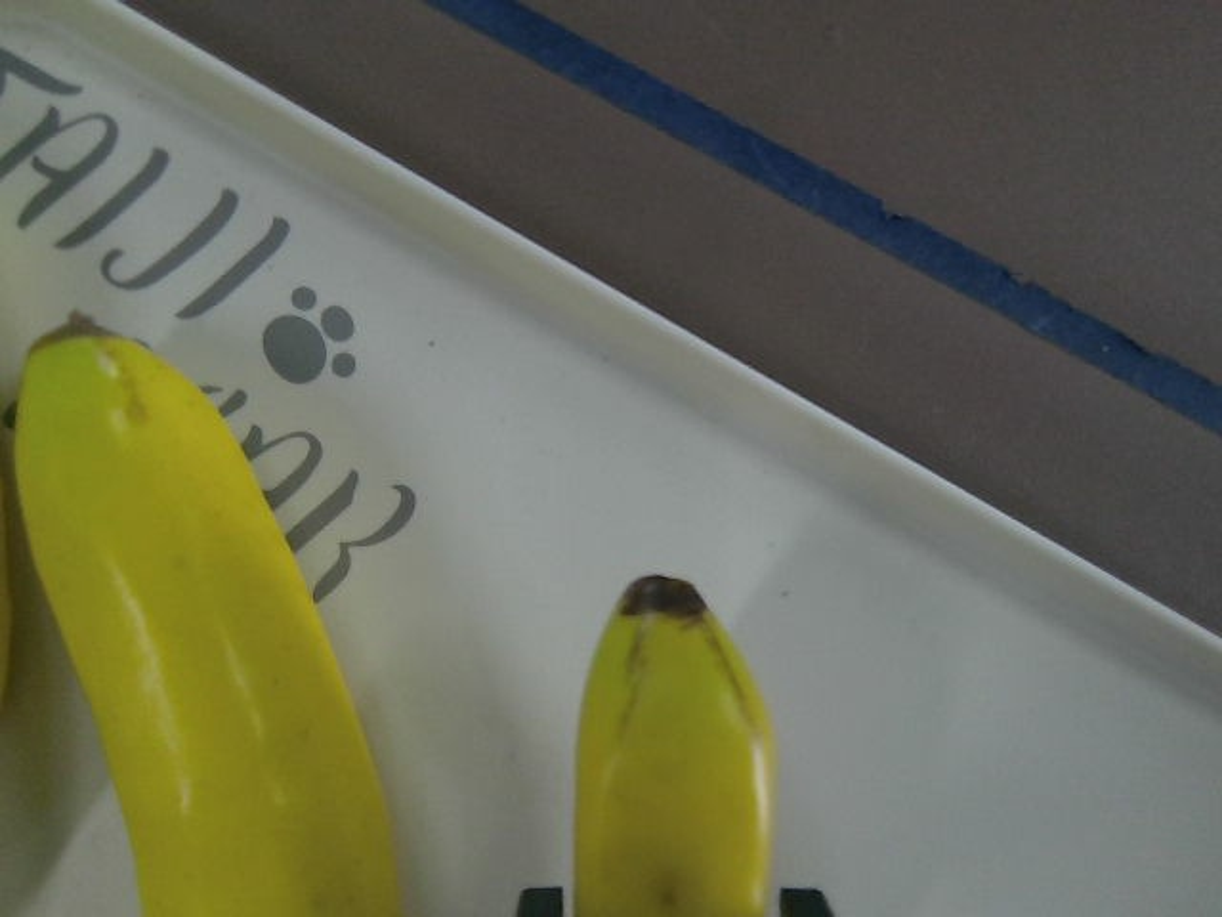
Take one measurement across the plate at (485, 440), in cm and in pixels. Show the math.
Actual size ≈ 11.7 cm
Edges: (397, 828), (683, 331)
Apparent size = √((683 - 397)² + (828 - 331)²) = 573 px
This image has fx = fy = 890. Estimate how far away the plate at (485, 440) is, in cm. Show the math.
Distance from the camera = focal length · actual size / apparent size = 890 · 11.7 / 573 = 18.2 cm
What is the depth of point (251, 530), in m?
0.16
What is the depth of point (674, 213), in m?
0.19
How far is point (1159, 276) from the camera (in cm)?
19.7
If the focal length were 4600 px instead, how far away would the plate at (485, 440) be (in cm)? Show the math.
Distance from the camera = focal length · actual size / apparent size = 4600 · 11.7 / 573 = 93.9 cm
